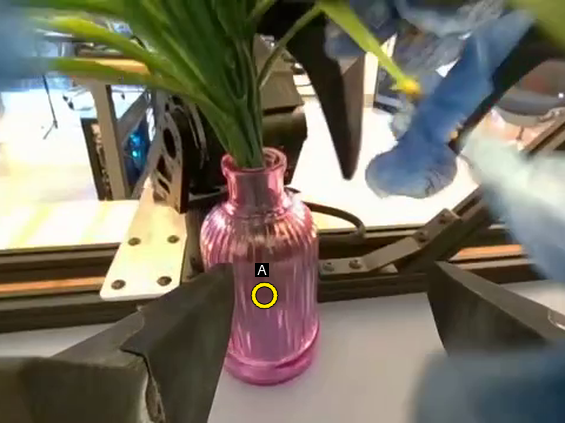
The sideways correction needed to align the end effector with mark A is 3 centimetres to the left.
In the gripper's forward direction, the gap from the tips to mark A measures 7 centimetres.
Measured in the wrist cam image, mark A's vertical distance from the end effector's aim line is 5 centimetres down.
